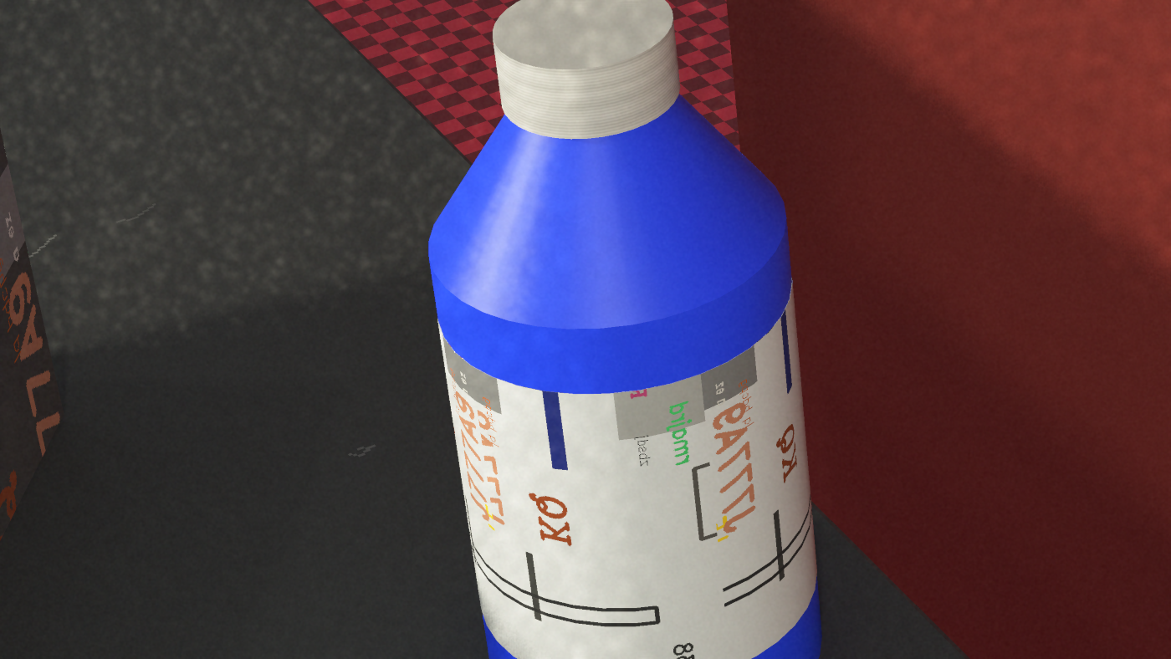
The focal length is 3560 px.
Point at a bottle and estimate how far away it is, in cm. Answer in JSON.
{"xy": [623, 360], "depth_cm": 58.6}
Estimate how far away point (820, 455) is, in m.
1.152
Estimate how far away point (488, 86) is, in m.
2.774
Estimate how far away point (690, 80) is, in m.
2.749
